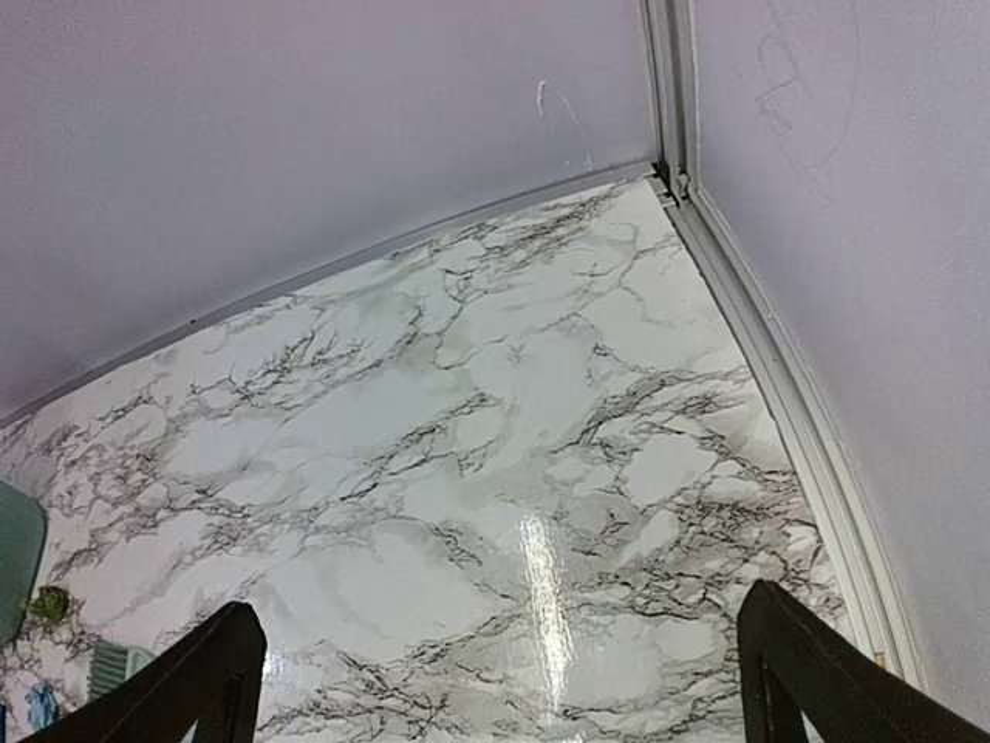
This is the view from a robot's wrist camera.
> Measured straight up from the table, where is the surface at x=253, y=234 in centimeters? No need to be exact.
6 centimetres
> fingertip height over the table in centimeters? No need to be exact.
21 centimetres
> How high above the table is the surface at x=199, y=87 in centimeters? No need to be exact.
21 centimetres
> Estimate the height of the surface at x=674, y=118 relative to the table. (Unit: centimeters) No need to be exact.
4 centimetres
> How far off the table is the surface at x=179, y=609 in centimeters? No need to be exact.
0 centimetres
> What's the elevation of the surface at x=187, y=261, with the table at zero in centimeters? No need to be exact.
6 centimetres
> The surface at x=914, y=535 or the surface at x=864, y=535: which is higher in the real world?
The surface at x=914, y=535
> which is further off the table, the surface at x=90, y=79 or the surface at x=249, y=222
The surface at x=90, y=79
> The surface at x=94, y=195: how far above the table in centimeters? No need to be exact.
18 centimetres
